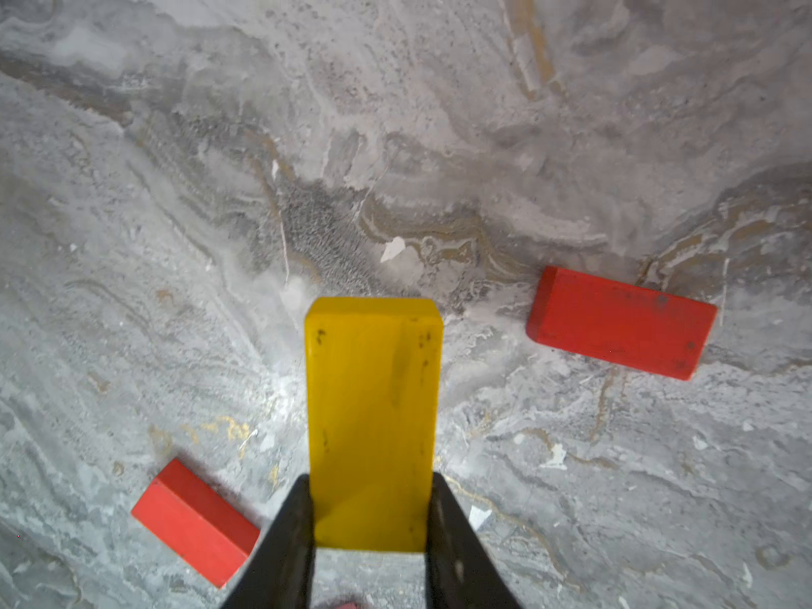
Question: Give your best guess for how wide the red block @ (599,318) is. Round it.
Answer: about 3 centimeters

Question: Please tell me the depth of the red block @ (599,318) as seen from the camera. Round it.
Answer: about 13 centimeters

